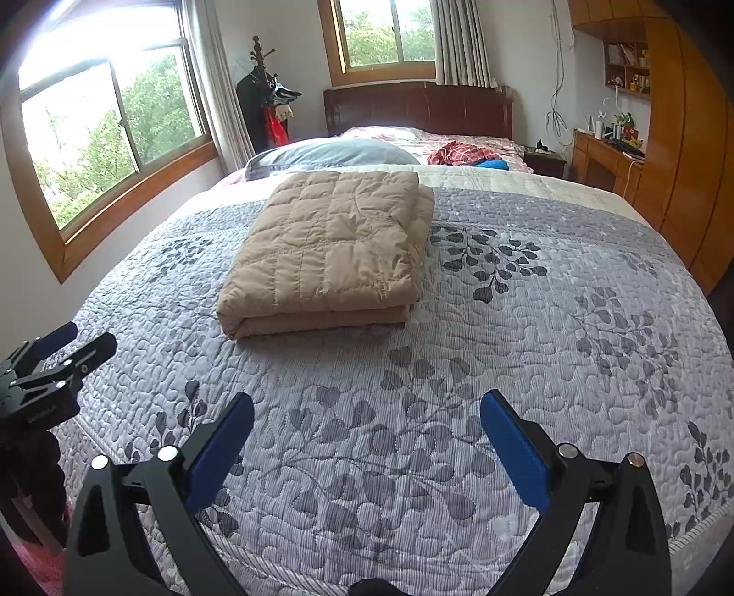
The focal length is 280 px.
Please identify which of the grey leaf-print quilted bedspread at pixel (x=526, y=331) and the dark wooden headboard at pixel (x=418, y=108) is nearest the camera.
A: the grey leaf-print quilted bedspread
B: the dark wooden headboard
Answer: A: the grey leaf-print quilted bedspread
how much further back is the spot at (x=456, y=79) compared to the spot at (x=344, y=350)
A: 92.4 cm
B: 150.0 cm
Answer: B: 150.0 cm
What's the range from the camera to the spot at (x=535, y=332)?
A: 26.9 cm
B: 16.0 cm
Answer: A: 26.9 cm
distance from camera to the spot at (x=214, y=94)?
A: 131.3 cm
B: 240.2 cm
Answer: A: 131.3 cm
Estimate how far from the lens the spot at (x=405, y=460) is.
A: 39.3 cm
B: 20.5 cm
Answer: B: 20.5 cm
How far away from the viewer does the spot at (x=211, y=114) sit?
A: 142.4 cm
B: 272.7 cm
Answer: A: 142.4 cm
